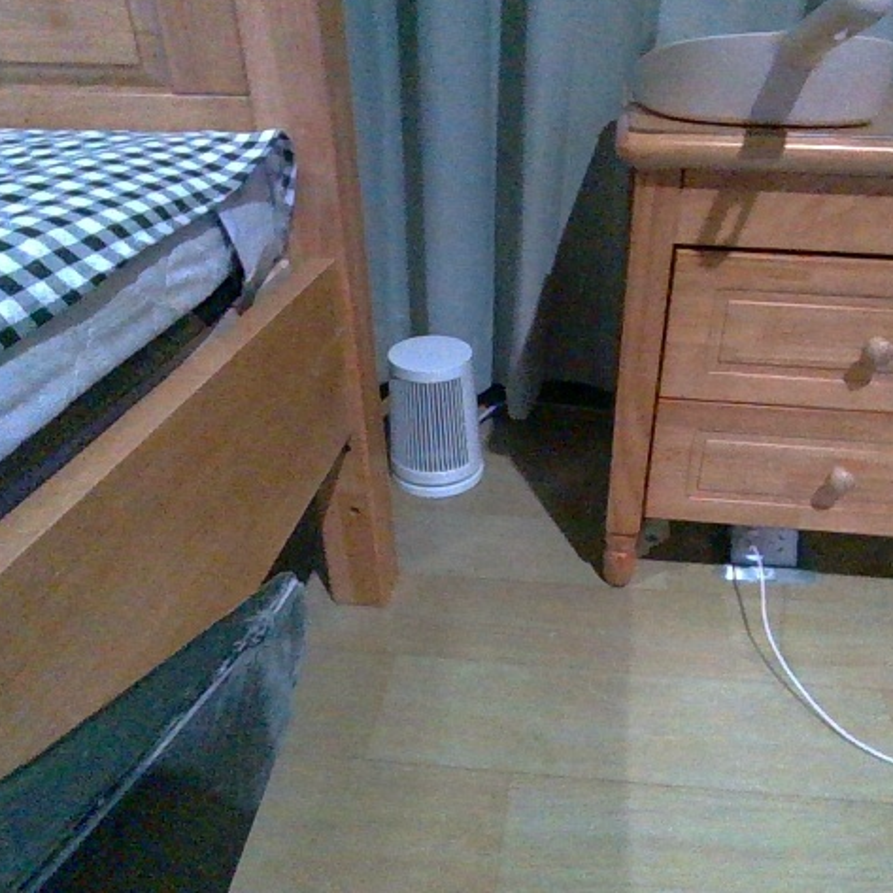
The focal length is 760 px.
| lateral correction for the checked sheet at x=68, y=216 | left |
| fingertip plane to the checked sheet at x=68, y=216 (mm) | 286 |
